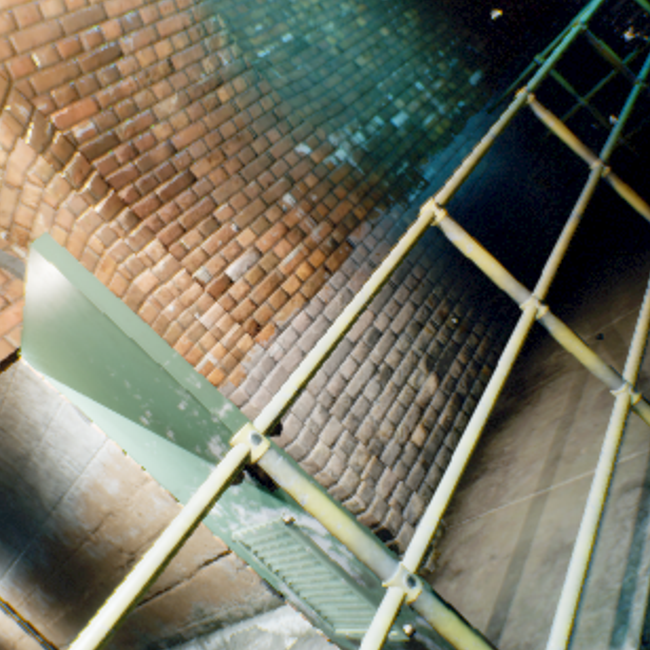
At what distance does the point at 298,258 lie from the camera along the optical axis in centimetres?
401

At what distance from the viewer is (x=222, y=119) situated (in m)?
4.04

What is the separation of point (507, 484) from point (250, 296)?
63.9 inches

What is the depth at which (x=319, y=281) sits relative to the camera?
13.2 feet

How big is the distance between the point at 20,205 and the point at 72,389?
88 cm

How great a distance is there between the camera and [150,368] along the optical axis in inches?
87.9

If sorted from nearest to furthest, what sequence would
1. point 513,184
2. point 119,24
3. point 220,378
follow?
point 220,378
point 119,24
point 513,184

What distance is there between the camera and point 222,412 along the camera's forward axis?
2.20 meters

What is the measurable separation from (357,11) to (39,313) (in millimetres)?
4551

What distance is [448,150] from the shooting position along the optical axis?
219 inches

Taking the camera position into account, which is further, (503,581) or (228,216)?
(228,216)

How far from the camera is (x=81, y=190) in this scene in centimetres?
309

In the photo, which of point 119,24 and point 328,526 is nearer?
point 328,526

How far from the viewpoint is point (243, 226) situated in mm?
3861

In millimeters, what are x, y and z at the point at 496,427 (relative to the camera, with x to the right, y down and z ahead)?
(981, 597, 3987)

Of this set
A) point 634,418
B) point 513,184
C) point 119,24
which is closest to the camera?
point 634,418

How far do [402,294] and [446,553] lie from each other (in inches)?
66.9

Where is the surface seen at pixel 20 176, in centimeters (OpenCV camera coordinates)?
(-133, -64, 285)

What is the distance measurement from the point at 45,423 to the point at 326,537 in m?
2.49

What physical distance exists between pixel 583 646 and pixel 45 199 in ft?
8.80

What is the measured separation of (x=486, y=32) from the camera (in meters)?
7.09

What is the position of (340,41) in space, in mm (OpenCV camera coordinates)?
(110, -2297, 5554)

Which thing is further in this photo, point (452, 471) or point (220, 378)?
point (220, 378)
